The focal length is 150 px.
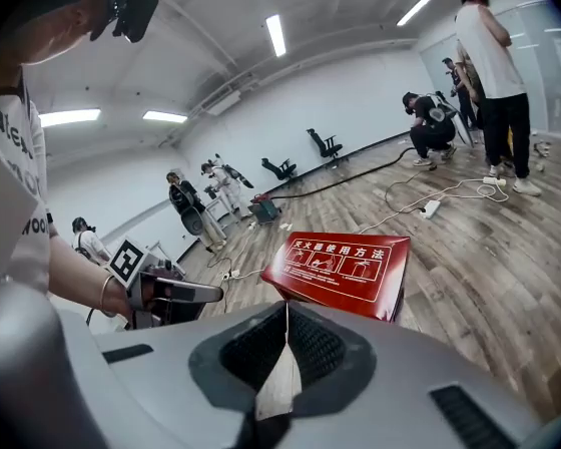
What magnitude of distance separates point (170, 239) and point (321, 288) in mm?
4065

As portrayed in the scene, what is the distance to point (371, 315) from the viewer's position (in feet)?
0.645

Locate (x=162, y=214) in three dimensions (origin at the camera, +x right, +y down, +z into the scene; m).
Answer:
(-2.933, -0.247, 3.269)

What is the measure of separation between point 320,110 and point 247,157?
2410 mm

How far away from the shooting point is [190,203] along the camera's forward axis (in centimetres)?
219.2

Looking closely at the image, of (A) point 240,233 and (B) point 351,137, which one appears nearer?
(A) point 240,233

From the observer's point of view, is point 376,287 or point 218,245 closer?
point 376,287

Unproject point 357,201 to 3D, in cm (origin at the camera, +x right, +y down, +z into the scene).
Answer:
(86.9, -26.0, 159.1)

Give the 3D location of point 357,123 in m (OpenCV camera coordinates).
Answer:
(2.070, -2.788, 3.431)

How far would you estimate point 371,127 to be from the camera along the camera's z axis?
134.32 inches

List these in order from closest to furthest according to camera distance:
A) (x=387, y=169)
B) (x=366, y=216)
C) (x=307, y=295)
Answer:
(x=307, y=295) → (x=366, y=216) → (x=387, y=169)

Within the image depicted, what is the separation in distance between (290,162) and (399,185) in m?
3.257

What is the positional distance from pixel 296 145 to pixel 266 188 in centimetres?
153.1

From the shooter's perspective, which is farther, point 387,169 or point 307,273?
point 387,169

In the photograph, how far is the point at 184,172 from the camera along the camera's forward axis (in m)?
4.288

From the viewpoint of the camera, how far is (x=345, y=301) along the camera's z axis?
0.799 feet

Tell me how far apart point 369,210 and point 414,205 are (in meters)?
0.416

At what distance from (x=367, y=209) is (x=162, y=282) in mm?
1579

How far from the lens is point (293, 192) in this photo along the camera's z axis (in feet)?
10.834

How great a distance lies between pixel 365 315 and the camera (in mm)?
203

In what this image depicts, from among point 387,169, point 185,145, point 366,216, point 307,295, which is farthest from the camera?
point 185,145

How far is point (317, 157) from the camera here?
402.1 cm

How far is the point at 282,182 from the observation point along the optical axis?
14.667 ft
